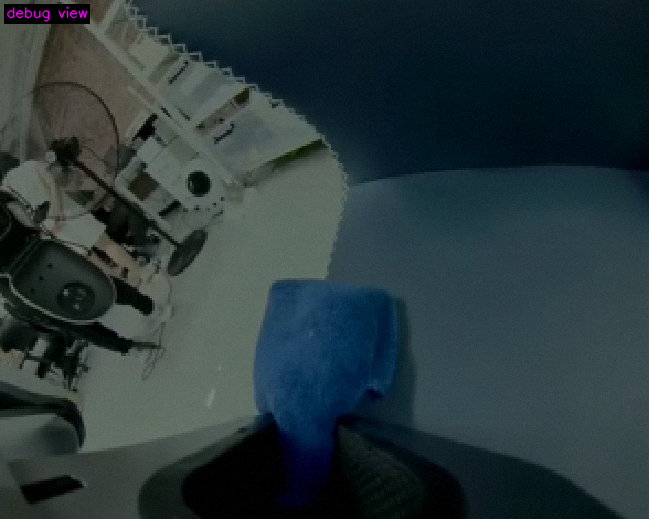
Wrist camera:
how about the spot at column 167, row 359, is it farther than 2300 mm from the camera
No
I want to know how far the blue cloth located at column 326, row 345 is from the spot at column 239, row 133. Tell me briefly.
Close to 1519 mm.
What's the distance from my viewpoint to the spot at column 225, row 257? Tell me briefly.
About 1263 mm.
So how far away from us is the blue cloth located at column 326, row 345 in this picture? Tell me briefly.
89 mm from the camera.
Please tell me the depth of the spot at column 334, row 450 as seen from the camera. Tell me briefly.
The depth is 71 mm.
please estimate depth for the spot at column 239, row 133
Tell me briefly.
Estimated at 1286 mm.
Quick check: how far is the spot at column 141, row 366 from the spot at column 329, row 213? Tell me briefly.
That's roughly 1397 mm.
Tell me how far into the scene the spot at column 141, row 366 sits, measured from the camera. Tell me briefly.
Estimated at 1042 mm.
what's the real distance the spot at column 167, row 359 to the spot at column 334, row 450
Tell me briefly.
My estimate is 1294 mm.
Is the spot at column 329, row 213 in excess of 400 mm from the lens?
Yes
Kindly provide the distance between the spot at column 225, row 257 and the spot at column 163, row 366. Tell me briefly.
~701 mm
